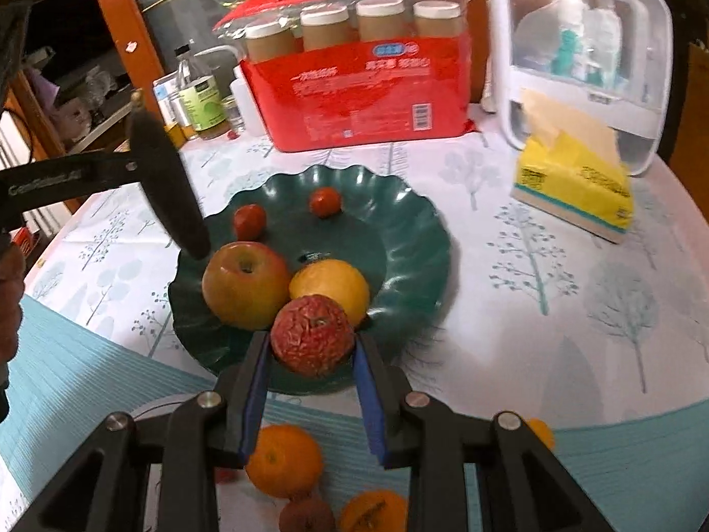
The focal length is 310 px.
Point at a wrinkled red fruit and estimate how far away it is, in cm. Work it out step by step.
Position in the image: (312, 335)
Endpoints: (282, 364), (341, 306)
Apparent size = √((341 - 282)² + (364 - 306)²) = 83 px
Physical size ≈ 3.0 cm
Depth = focal length × physical size / apparent size = 310 × 3.0 / 83 = 11.2 cm
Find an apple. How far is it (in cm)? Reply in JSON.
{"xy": [244, 285], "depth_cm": 20.1}
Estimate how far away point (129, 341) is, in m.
0.260
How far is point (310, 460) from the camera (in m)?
0.142
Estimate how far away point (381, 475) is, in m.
0.149
